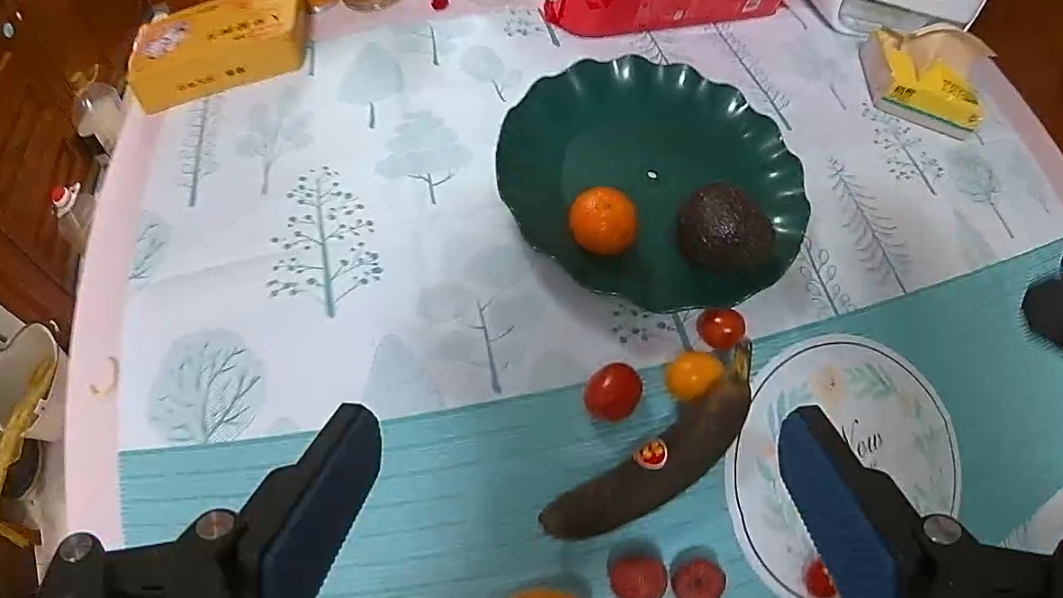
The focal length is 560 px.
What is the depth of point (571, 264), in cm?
35.2
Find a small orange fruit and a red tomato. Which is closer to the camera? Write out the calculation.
Small orange fruit: at (603, 216), depth ≈ 35.5 cm
Red tomato: at (613, 391), depth ≈ 31.0 cm
Depths: 31.0 < 35.5
Closer to the camera: red tomato
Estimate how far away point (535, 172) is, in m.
0.399
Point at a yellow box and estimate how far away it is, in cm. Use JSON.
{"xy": [243, 37], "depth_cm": 40.3}
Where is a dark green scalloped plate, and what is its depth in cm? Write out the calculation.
Pixel: (638, 126)
Edge pixels: (502, 129), (803, 236)
Size in pixels = √((803 - 502)² + (236 - 129)²) = 319 px
Real size ≈ 23.7 cm
Distance from the camera = focal length · real size / size in pixels = 560 · 23.7 / 319 = 41.6 cm
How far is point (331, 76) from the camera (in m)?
0.449
